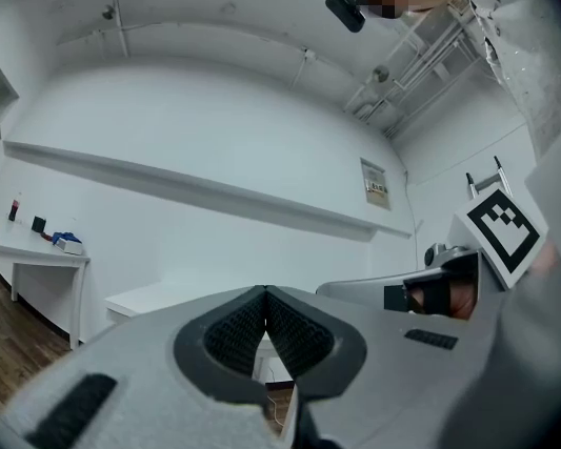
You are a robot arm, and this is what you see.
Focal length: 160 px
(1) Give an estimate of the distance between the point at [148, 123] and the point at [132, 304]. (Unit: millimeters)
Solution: 1297
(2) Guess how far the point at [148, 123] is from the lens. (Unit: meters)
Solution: 0.856
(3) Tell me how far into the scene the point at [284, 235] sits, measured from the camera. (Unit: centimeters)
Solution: 124.4
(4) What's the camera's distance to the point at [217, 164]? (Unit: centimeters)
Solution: 99.8
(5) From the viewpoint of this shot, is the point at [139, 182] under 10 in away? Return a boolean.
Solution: False
